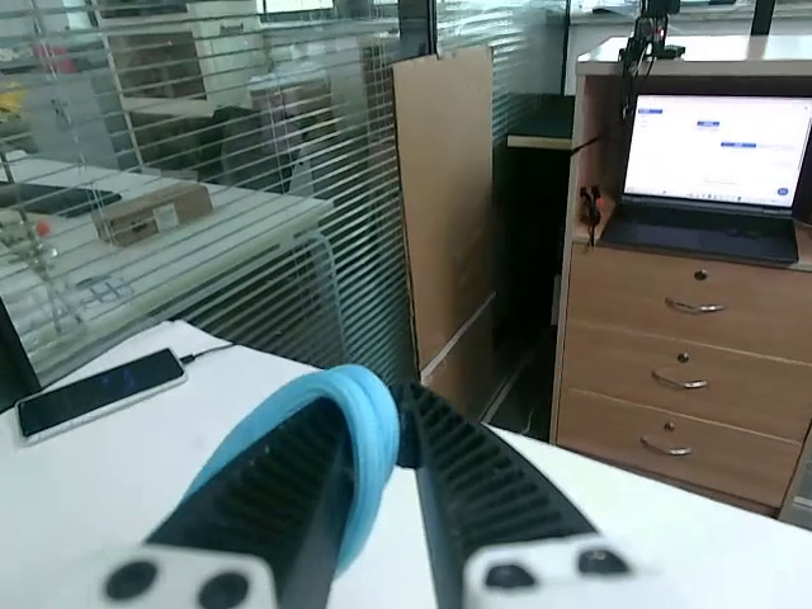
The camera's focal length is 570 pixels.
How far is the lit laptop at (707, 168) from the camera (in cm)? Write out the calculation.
Real span: about 31.4 cm
Opposite edges: (699, 253), (715, 97)
Span in pixels = sqrt((715 - 699)^2 + (253 - 97)^2) = 157 px
Depth = focal length * real span / span in pixels = 570 * 31.4 / 157 = 114.0 cm
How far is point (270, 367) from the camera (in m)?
0.669
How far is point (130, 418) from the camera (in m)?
0.602
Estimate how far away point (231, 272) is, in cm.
90.4
